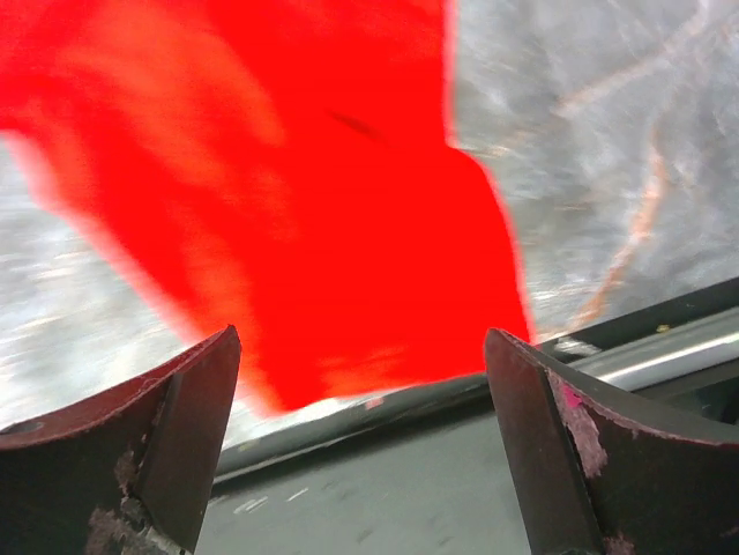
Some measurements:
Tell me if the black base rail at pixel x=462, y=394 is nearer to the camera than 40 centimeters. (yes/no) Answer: yes
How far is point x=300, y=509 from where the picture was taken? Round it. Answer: 21 centimeters
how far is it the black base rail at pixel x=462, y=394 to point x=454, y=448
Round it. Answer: 2 centimeters
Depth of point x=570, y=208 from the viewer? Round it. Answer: 17 centimeters
